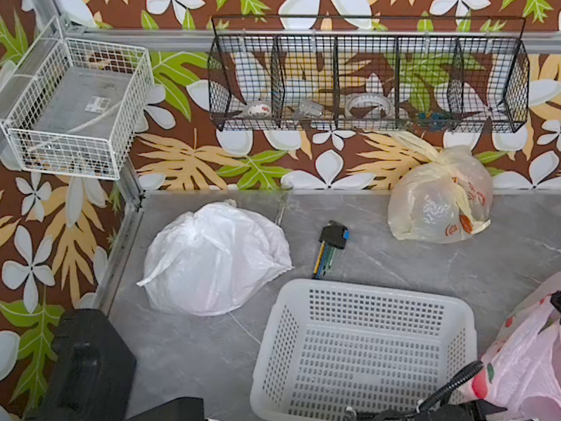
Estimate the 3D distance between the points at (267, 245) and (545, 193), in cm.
69.4
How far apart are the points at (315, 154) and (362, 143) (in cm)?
11.4
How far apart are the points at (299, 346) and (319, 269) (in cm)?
18.4
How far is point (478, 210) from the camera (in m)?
1.122
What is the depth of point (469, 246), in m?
1.131
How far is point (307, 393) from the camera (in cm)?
91.1
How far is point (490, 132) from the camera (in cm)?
113.5
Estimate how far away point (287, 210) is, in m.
1.199
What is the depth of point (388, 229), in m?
1.132
